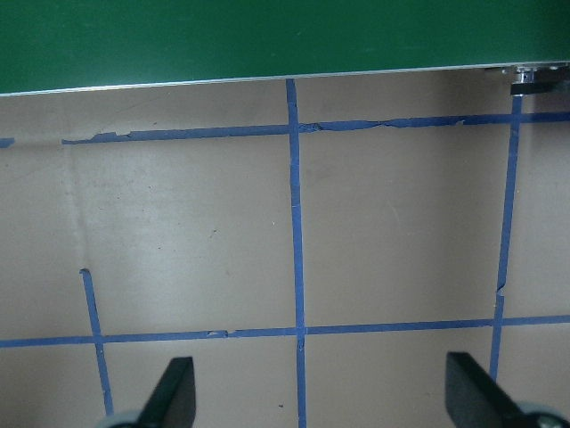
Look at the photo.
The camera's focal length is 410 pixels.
Range to the spot at (53,180)?
1: 45 cm 2: 80 cm 3: 248 cm 4: 141 cm
Answer: 1: 45 cm
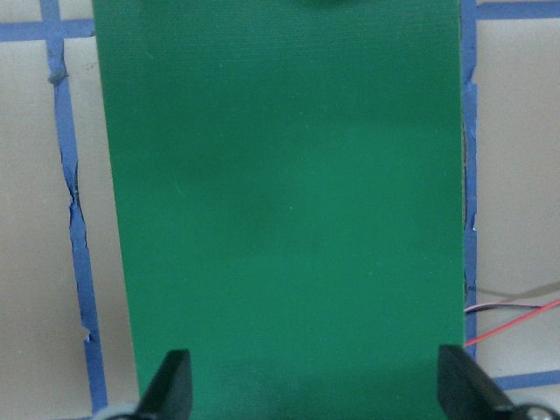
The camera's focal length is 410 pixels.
Range to the spot at (97,407)?
1: 13 cm 2: 26 cm 3: 6 cm
Answer: 2: 26 cm
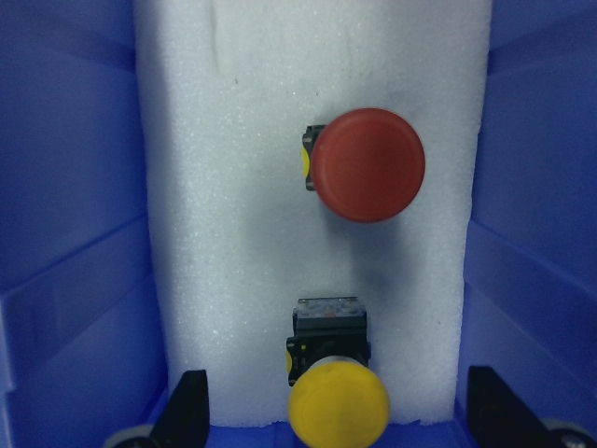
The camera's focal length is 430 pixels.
Range to the spot at (455,337)?
1: 24 cm 2: 80 cm 3: 13 cm 4: 43 cm
Answer: 1: 24 cm
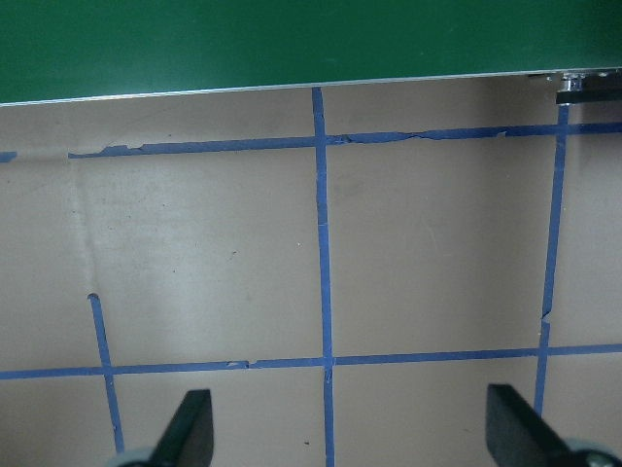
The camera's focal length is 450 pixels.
Range to the spot at (25,80)?
1: 36 cm 2: 25 cm 3: 77 cm 4: 53 cm
Answer: 1: 36 cm
